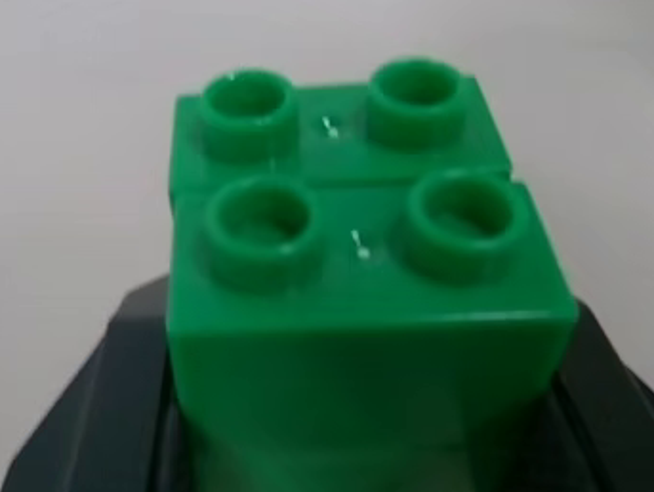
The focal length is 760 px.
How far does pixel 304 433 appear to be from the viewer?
0.071m

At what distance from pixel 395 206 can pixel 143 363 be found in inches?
1.10

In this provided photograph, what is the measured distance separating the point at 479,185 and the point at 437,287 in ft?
0.035

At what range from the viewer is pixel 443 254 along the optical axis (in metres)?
0.065

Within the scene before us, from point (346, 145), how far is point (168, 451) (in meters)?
0.035

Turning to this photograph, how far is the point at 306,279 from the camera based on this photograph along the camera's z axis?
0.214ft

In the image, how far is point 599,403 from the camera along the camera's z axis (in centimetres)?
6.8

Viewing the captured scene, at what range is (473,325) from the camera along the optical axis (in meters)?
0.064

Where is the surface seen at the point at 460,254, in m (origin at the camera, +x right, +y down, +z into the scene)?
(0.011, 0.001, 0.064)

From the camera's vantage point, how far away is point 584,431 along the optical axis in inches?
2.57

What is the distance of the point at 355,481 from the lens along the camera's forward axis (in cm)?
7.7

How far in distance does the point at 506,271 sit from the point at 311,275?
0.67 inches

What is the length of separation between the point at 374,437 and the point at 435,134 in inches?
1.19

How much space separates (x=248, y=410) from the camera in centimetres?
6.9

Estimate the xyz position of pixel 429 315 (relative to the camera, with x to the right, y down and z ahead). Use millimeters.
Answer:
(8, 6, 64)

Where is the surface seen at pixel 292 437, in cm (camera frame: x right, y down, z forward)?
(-0.3, 1.8, 7.2)

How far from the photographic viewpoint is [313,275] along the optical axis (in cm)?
6.6
